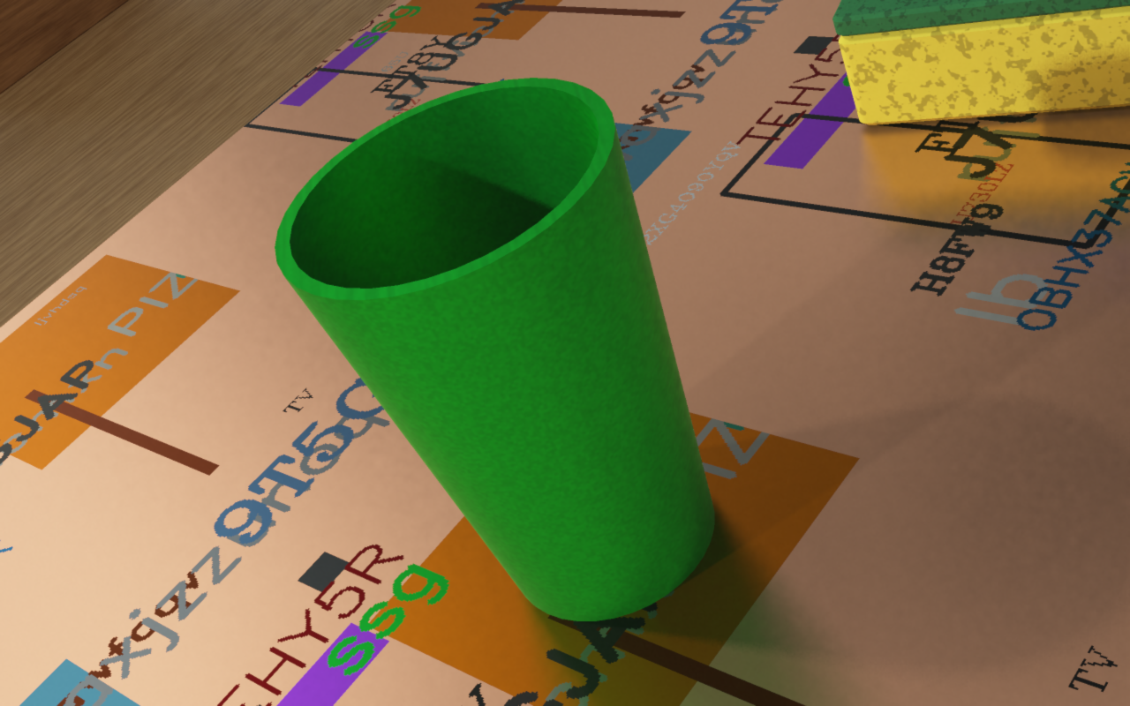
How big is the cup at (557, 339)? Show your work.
Real size ≈ 11.0 cm
Edges: (391, 118), (709, 542)
Size in the image = √((709 - 391)² + (542 - 118)²) = 530 px
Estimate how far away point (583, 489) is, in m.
0.280
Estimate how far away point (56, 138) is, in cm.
297.3
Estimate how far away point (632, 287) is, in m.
0.267
